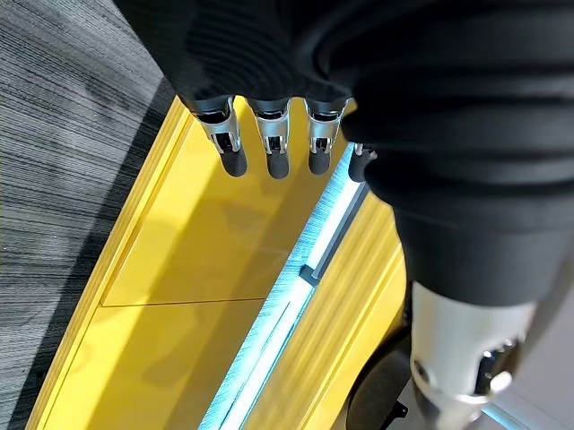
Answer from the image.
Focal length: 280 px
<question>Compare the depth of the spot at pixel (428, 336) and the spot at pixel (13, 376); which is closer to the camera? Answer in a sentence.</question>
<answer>The spot at pixel (428, 336) is closer to the camera.</answer>
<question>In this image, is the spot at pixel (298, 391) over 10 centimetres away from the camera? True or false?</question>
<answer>True.</answer>
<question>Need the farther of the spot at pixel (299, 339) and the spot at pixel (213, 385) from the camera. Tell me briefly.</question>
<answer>the spot at pixel (213, 385)</answer>
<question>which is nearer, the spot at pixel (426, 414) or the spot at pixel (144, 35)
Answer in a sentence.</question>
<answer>It looks like the spot at pixel (144, 35) is nearer.</answer>
